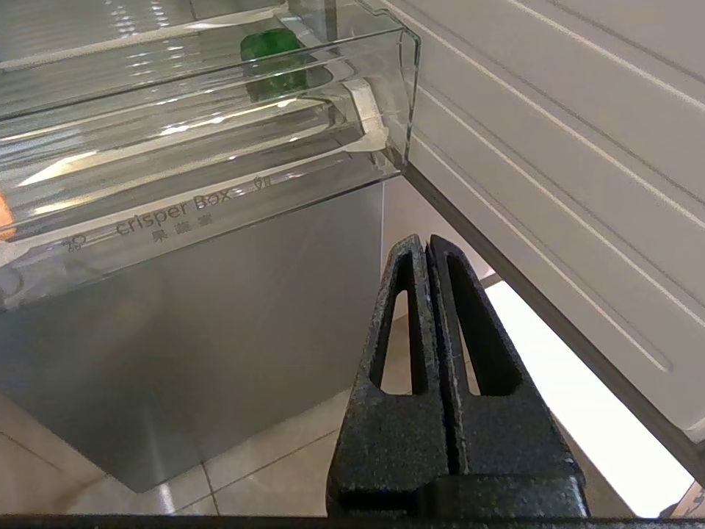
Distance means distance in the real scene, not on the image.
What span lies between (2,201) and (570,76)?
1.449ft

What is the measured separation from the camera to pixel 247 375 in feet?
3.04

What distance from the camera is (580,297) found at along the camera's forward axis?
1.127 feet

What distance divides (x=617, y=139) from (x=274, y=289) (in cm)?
61.5

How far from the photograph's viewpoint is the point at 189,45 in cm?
58.6

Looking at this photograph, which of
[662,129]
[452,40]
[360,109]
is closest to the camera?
[662,129]

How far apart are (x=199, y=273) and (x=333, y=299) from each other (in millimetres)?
277

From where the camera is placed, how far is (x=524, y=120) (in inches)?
12.44

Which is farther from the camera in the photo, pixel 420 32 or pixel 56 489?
pixel 56 489

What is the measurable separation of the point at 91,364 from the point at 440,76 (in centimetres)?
64.0

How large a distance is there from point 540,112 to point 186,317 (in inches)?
23.94

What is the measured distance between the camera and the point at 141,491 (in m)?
1.06

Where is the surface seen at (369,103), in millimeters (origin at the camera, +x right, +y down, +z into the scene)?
(18, -165, 487)

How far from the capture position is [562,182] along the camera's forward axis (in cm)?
31.1

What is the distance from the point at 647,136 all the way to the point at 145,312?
654 millimetres

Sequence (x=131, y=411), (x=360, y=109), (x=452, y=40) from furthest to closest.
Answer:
(x=131, y=411) → (x=360, y=109) → (x=452, y=40)

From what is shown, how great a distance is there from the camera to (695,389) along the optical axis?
28.2 cm

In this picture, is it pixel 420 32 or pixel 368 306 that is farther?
pixel 368 306

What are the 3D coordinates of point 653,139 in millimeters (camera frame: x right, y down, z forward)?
(161, -67, 242)

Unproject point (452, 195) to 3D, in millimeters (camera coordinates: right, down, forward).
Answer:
(95, -67, 446)

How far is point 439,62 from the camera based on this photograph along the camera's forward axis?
0.37m

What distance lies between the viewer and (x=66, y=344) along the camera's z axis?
0.67 m

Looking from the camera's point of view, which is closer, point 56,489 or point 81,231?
point 81,231
